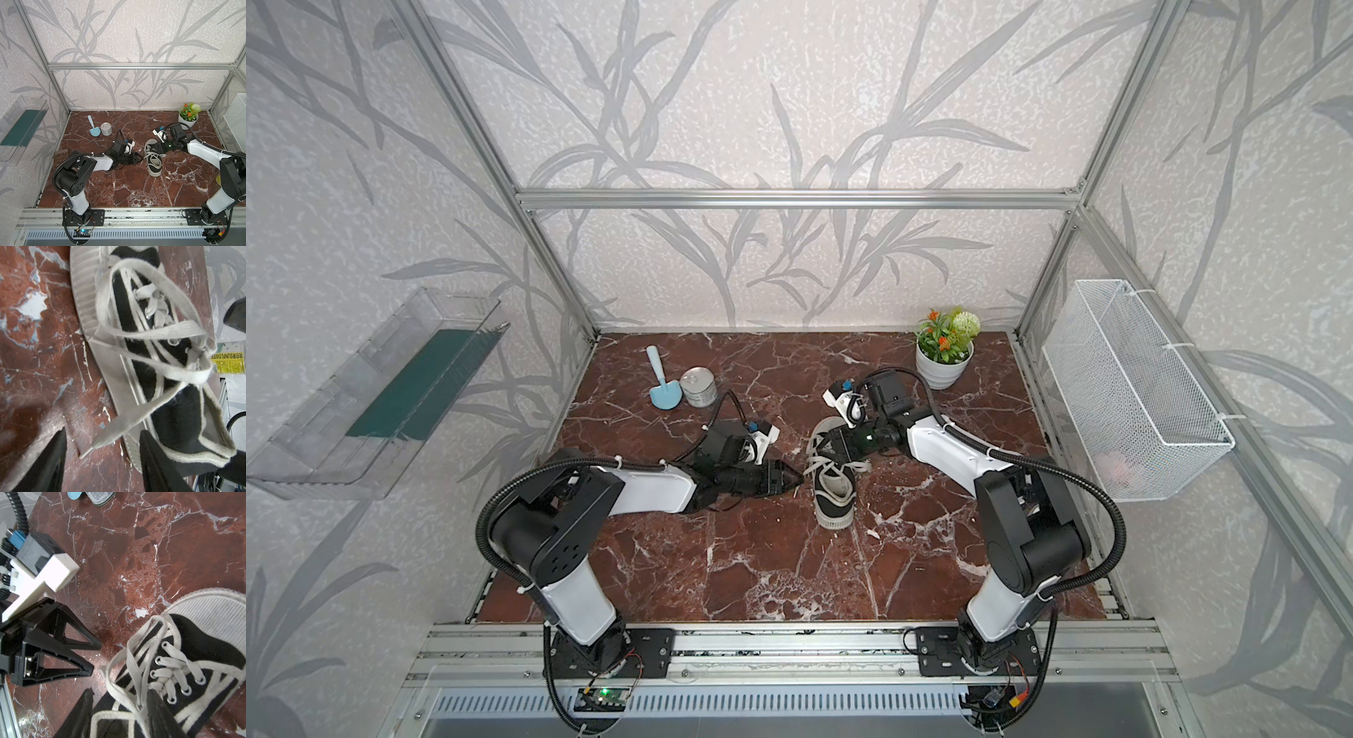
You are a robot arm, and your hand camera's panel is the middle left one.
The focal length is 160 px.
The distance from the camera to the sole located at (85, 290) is 11 centimeters.
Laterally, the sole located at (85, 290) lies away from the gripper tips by 1 centimeter left.
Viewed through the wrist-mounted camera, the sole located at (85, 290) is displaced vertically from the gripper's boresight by 7 centimeters up.
